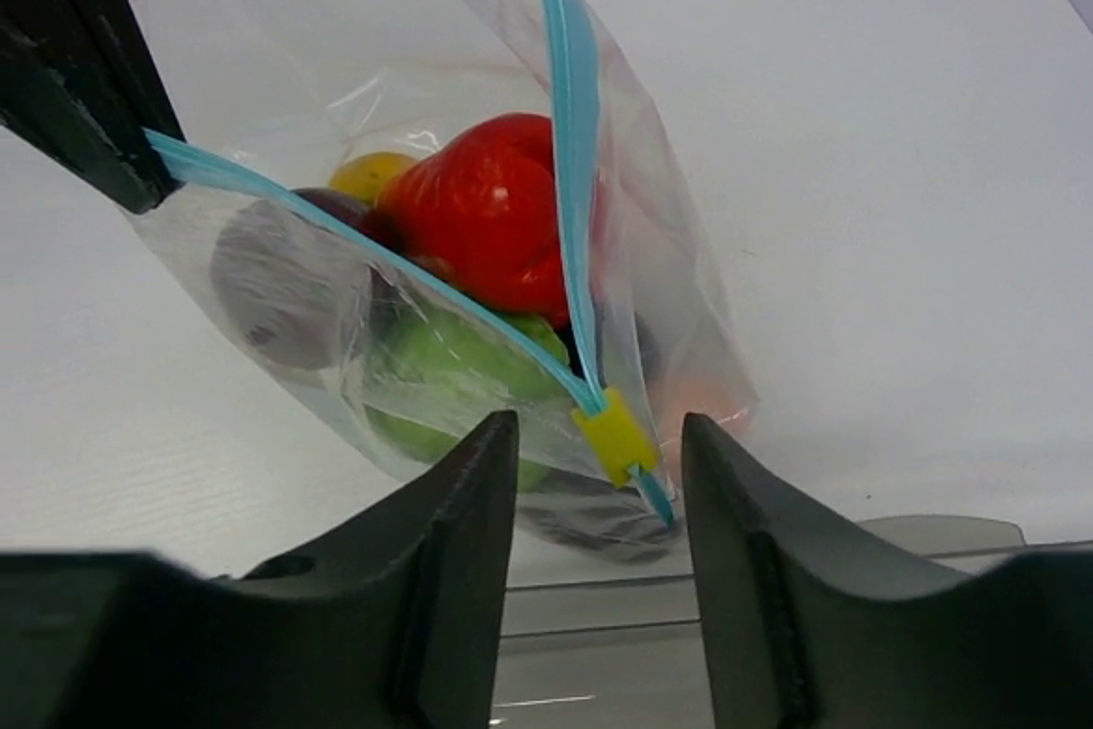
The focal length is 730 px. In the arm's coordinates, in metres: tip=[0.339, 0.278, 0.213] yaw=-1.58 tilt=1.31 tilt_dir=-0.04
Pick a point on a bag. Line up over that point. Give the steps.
Bag: pixel (318, 45)
Spot straight below the gripper: (546, 567)
Gap right in the picture ≈ -0.146 m
Gap up in the picture ≈ 0.295 m
Picture right, in the arm's axes = (cos(yaw), sin(yaw)) = (cos(-1.58), sin(-1.58)) = (-0.009, -1.000)
Picture up, in the arm's axes = (-sin(yaw), cos(yaw)) = (1.000, -0.009)
Move = gap right * picture right + gap up * picture up = -0.146 * (-0.009, -1.000) + 0.295 * (1.000, -0.009) = (0.296, 0.143) m
Target = tip + move = (0.339, 0.278) + (0.296, 0.143) = (0.635, 0.421) m
Length of the move = sqrt(0.296^2 + 0.143^2) = 0.329 m
Lined up before moving (within 0.02 m)? 0.329 >= 0.02, so no
